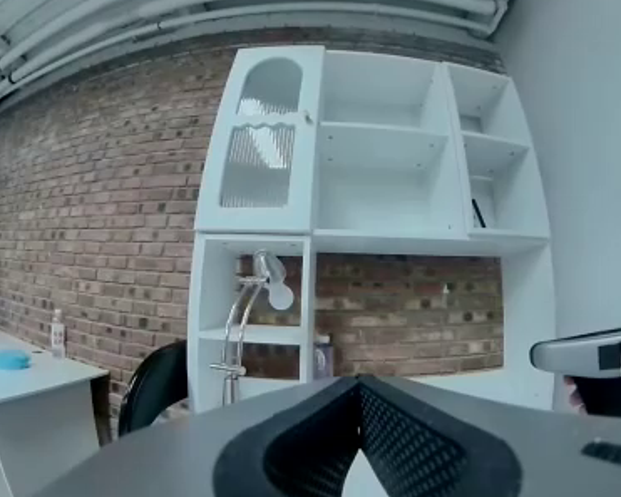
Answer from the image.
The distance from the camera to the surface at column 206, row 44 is 118 cm.
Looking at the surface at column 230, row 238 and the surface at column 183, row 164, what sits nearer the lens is the surface at column 230, row 238.
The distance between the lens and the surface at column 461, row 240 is 58 cm.
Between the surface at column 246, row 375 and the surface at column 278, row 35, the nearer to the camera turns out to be the surface at column 246, row 375.
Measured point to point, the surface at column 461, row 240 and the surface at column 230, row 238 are 59 cm apart.
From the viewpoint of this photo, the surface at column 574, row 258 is 66 cm away.
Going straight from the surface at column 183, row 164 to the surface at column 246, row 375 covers 88 cm.
